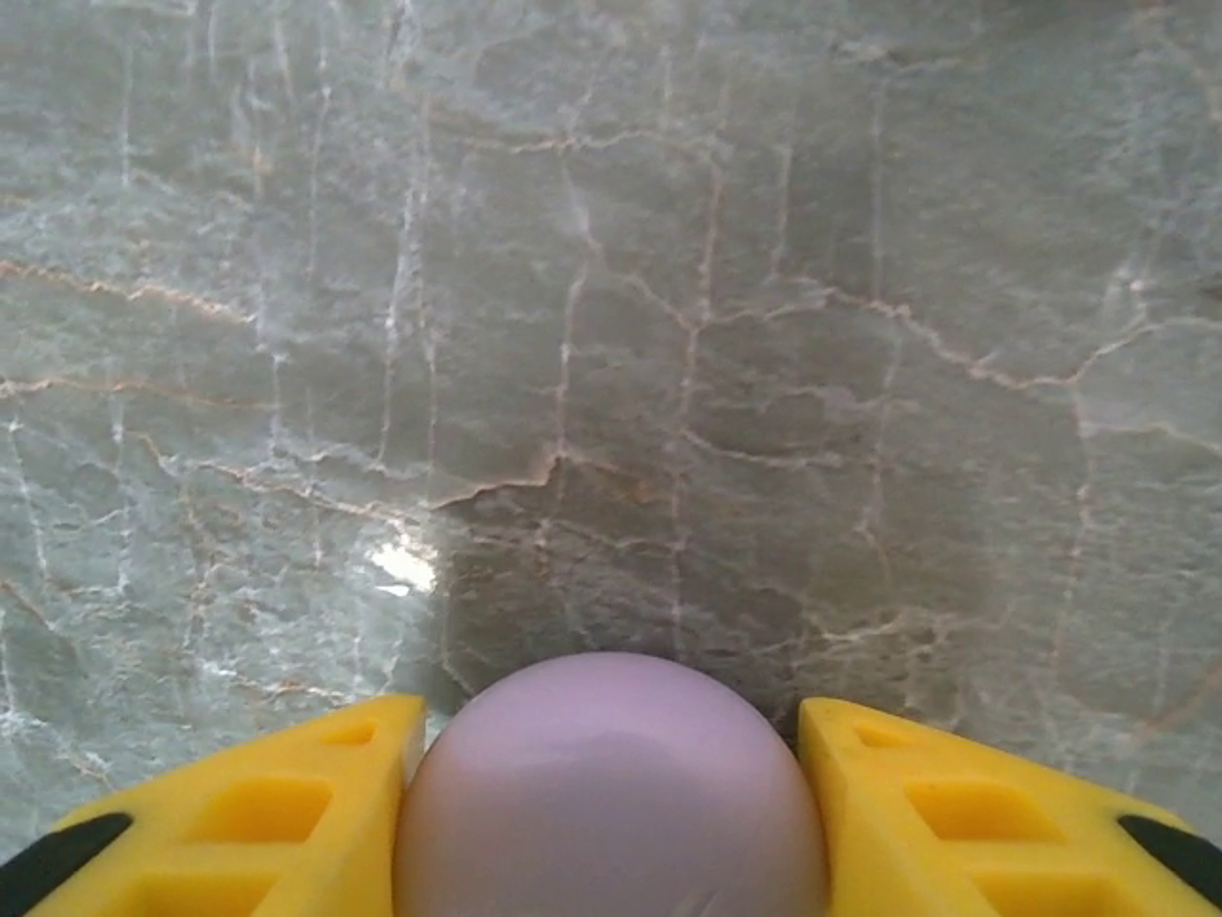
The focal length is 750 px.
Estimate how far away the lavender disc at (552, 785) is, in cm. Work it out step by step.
Physical span ≈ 4.1 cm
Opposite edges: (413, 785), (806, 785)
Span in the image = 806 - 413 = 393 px
Distance = focal length × physical span / span in the image = 750 × 4.1 / 393 = 7.8 cm
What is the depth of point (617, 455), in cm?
8.9
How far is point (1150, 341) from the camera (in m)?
0.077
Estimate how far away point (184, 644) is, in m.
0.107
